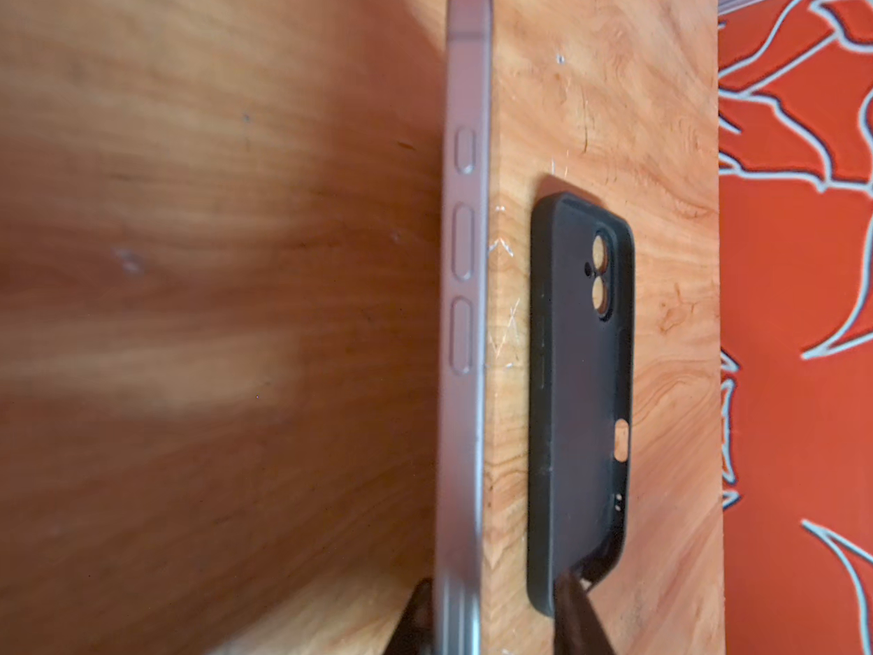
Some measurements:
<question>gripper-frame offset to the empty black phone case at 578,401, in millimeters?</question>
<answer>Move the gripper 39 millimeters right, 25 millimeters down and 103 millimeters forward.</answer>
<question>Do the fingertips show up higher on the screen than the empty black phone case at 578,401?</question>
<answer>No.</answer>
